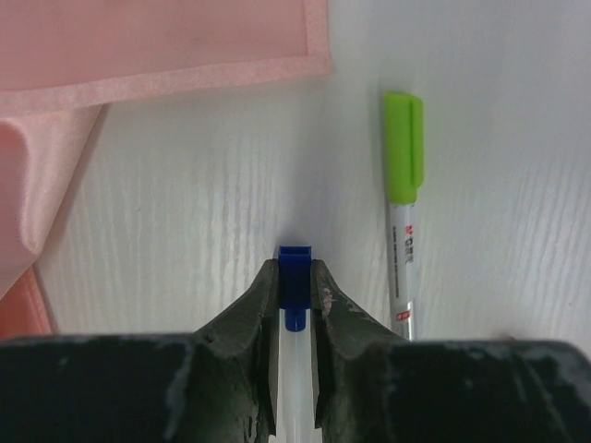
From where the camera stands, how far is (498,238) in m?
0.147

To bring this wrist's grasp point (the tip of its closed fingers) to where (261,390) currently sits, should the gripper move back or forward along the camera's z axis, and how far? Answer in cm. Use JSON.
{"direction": "back", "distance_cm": 8.0}

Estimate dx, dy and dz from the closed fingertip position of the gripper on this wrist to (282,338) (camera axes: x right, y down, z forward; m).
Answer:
(-0.006, 0.034, 0.014)

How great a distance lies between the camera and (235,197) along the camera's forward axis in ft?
0.485

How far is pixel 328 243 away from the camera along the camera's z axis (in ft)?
0.495

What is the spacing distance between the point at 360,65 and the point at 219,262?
98mm

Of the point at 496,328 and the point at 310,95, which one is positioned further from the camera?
the point at 496,328

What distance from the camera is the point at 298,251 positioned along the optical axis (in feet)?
0.483

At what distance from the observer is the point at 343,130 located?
0.139 meters

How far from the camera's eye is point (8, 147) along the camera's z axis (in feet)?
0.457

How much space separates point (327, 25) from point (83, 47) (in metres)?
0.087

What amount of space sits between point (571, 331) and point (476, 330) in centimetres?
4.1

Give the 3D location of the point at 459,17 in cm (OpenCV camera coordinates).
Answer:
(5.7, -7.3, 12.8)

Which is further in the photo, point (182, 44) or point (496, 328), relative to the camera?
point (496, 328)

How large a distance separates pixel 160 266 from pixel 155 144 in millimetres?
52

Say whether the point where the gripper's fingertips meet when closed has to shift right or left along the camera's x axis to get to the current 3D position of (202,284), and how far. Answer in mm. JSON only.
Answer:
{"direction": "left", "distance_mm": 41}

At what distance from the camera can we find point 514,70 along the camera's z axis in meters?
0.131

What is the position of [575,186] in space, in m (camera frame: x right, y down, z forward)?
(0.108, -0.013, 0.140)

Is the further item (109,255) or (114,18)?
(109,255)

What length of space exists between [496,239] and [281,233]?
89 mm

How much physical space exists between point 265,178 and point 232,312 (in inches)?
2.66

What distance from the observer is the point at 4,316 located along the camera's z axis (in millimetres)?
162

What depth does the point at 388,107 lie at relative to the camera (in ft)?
0.427

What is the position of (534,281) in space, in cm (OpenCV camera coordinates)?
(9.9, 2.6, 15.1)

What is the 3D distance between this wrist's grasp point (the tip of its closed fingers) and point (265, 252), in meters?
0.015
